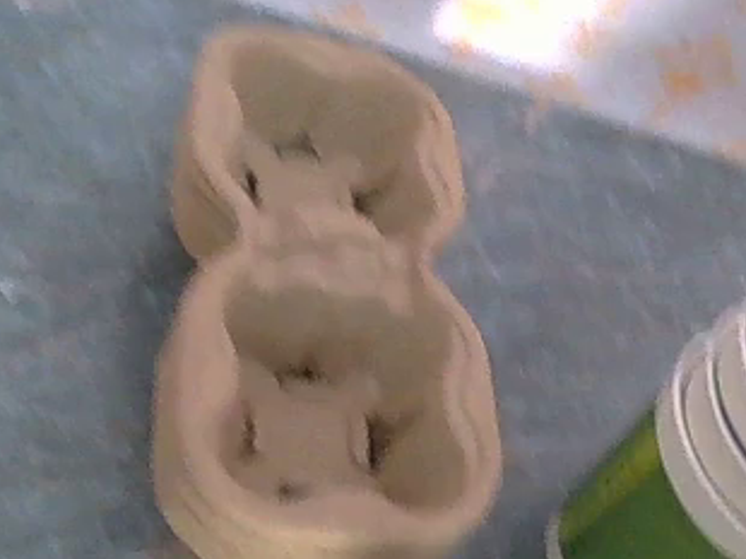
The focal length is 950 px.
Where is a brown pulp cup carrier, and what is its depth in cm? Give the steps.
Location: (326, 439)
Edge pixels: (179, 309), (463, 309)
Span in pixels = 463 - 179 = 284 px
Physical span ≈ 9.9 cm
Distance = focal length × physical span / span in pixels = 950 × 9.9 / 284 = 33.1 cm
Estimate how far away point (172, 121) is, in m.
0.444
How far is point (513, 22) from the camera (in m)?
0.565
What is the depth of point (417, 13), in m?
0.557
